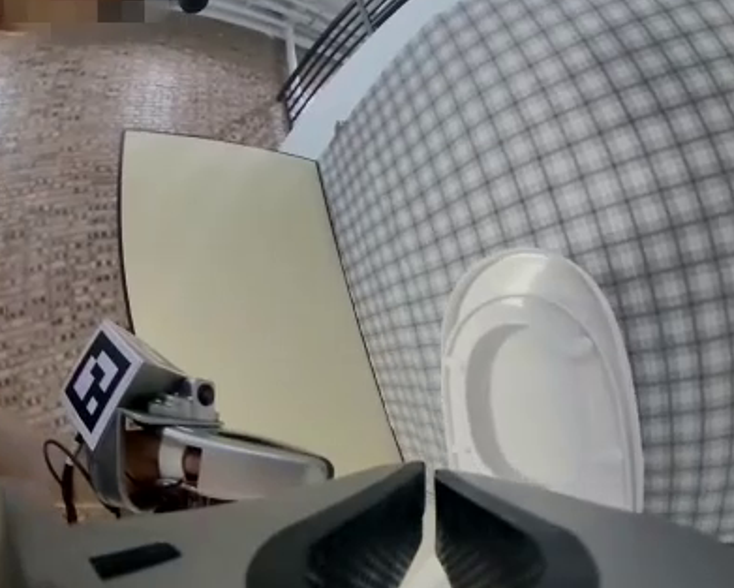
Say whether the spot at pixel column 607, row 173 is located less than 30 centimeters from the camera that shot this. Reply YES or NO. NO.
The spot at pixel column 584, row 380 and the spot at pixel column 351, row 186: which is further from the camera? The spot at pixel column 351, row 186 is the more distant one.
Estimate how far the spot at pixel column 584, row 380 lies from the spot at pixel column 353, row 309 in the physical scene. Roughly 109.8 centimeters.
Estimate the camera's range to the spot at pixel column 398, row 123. Approximately 91.6 centimeters.
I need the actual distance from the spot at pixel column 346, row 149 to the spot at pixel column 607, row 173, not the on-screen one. 103.1 centimeters
